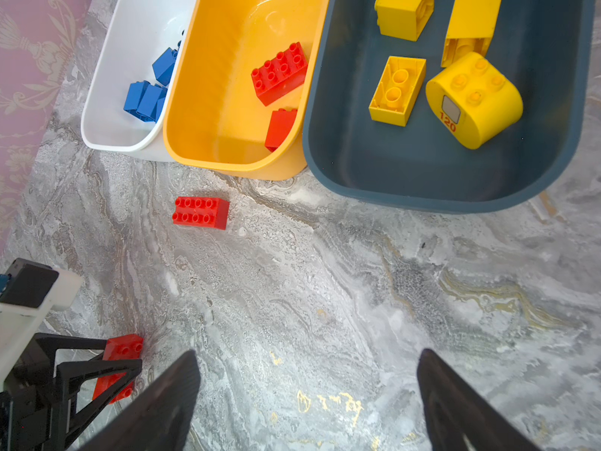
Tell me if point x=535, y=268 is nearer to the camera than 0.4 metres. yes
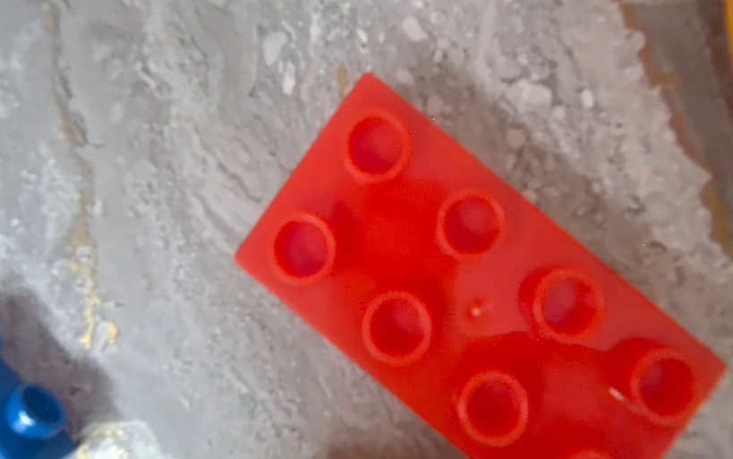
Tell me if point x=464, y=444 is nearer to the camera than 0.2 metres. yes
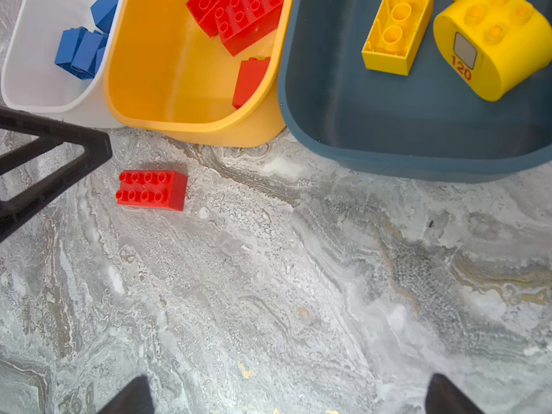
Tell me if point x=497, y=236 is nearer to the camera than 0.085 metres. no
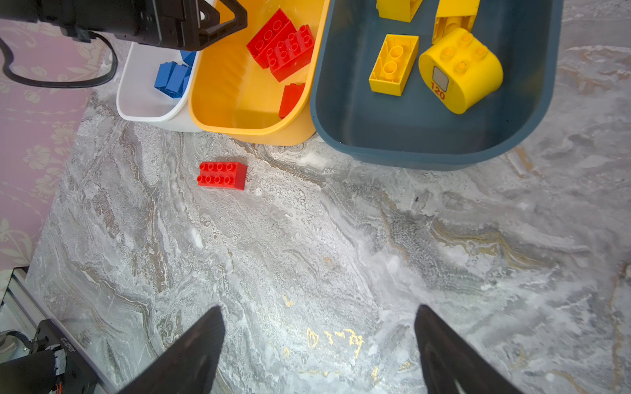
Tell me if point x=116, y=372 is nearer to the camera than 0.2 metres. no
